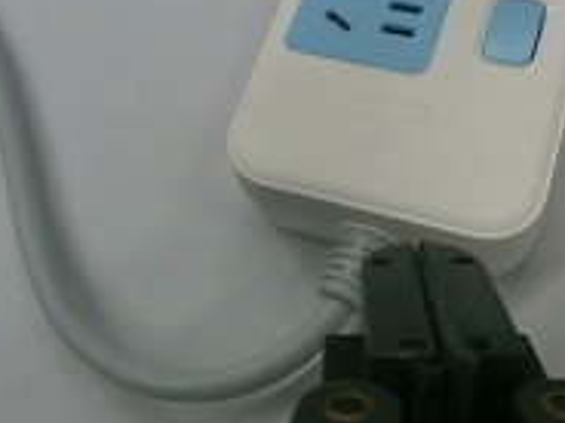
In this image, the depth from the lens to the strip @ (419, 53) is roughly 15 cm.
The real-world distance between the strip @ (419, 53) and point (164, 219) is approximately 8 cm.
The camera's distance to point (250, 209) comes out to 18 cm.
